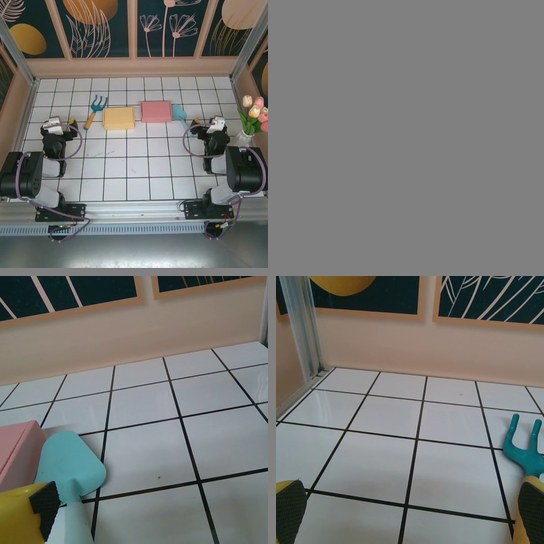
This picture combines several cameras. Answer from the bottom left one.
1. What lateral offset do the fingertips have to make up to be aligned with the pink box at column 2, row 454? I need it in cm. Return JSON. Positive means right.
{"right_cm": -15.7}
2. How far does the TCP still need to travel forward to reach the level of the pink box at column 2, row 454? I need it in cm. Return JSON.
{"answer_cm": 10.6}
